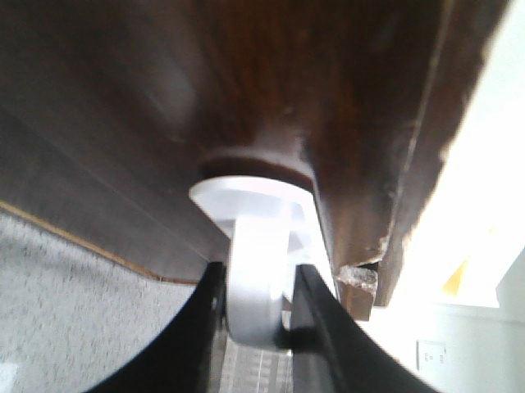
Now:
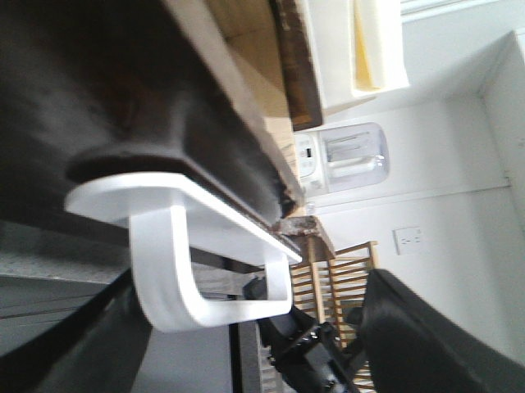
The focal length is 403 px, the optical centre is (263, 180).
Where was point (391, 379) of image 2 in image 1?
on the gripper
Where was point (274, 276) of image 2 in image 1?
moved
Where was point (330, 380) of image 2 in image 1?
out of view
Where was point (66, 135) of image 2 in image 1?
moved
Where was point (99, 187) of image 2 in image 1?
moved
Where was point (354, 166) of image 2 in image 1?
hidden
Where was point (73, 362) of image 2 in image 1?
on the gripper
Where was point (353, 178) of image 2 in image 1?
hidden
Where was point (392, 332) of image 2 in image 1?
on the gripper
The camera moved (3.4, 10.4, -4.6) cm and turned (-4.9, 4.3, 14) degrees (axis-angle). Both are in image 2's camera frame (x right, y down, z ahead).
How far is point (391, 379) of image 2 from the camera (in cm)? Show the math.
In image 1: it moves with the camera, so can't triangulate
Depth ~ 9.5 cm
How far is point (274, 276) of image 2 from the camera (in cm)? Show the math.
In image 1: it moved, so can't triangulate
Depth ~ 18.0 cm
